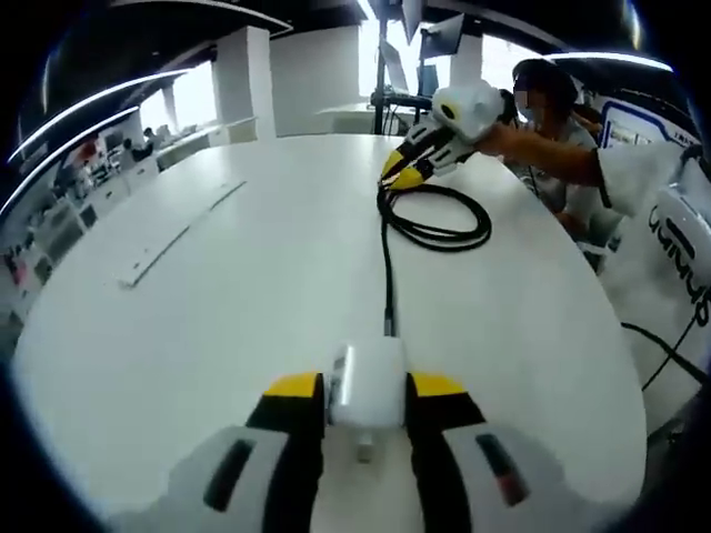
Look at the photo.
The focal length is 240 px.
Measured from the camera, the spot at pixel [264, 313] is 17.0cm away.
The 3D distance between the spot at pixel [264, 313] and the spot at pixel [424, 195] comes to 26.5cm.
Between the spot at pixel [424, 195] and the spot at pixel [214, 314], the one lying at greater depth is the spot at pixel [424, 195].
